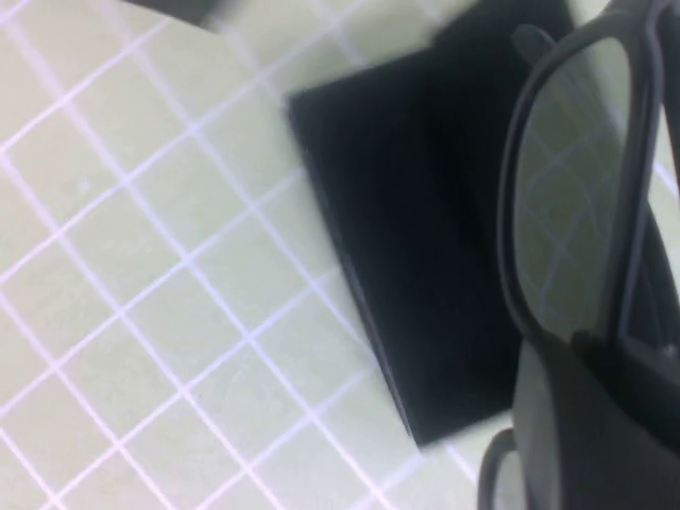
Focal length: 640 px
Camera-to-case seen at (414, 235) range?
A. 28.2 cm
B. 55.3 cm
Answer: A.
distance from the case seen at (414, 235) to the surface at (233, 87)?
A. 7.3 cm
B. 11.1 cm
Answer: B.
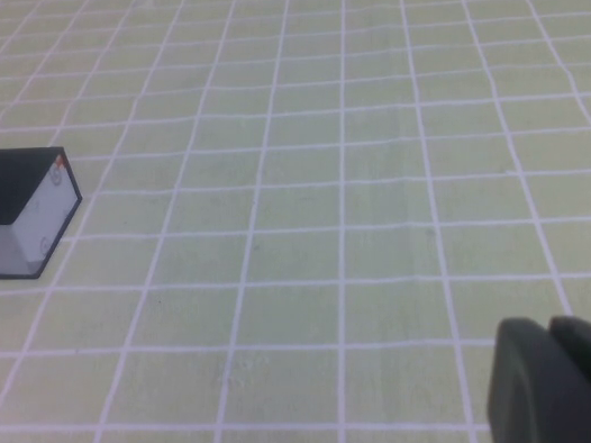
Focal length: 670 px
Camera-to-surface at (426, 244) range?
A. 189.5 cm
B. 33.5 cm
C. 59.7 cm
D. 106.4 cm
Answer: B.
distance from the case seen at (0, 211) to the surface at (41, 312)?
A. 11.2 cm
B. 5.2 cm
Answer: B.
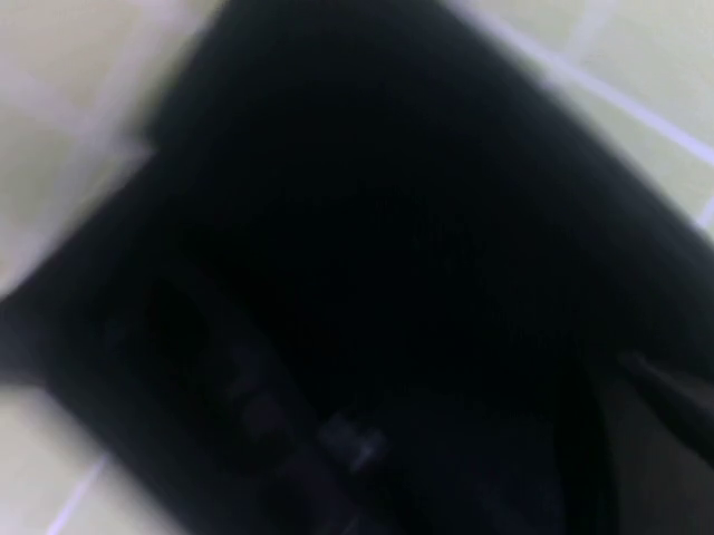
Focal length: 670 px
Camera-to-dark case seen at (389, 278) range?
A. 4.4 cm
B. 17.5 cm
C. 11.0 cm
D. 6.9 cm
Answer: B.
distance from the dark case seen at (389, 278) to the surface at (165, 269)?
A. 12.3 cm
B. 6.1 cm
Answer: B.
